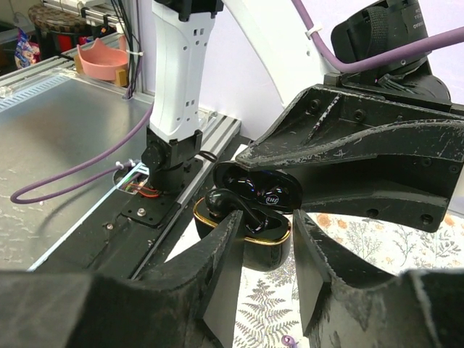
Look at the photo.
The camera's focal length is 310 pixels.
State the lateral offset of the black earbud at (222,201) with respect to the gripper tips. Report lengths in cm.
left: 2.2
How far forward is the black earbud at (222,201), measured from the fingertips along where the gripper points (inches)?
0.3
